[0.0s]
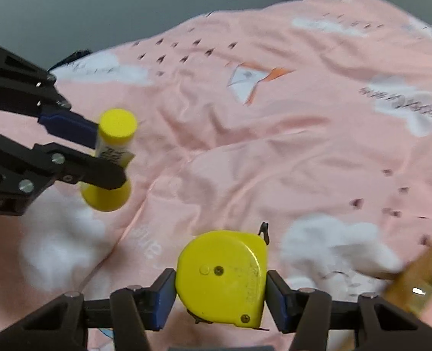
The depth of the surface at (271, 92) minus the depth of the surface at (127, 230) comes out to 4.8 in.
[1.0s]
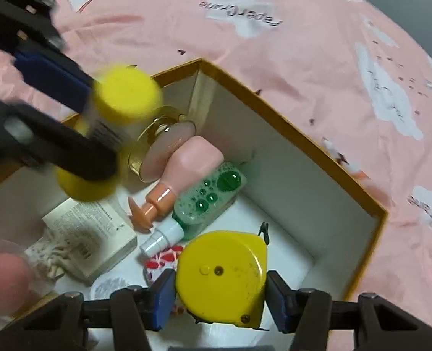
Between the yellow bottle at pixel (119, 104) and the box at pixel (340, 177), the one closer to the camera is the yellow bottle.
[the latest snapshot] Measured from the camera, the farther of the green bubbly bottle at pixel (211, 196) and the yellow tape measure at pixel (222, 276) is the green bubbly bottle.
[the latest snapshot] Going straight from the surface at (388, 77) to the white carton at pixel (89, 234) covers 25.9 in.
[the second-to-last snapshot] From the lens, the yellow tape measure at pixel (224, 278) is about 4.9 in away.
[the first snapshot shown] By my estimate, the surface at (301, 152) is 13.1 in from the camera.
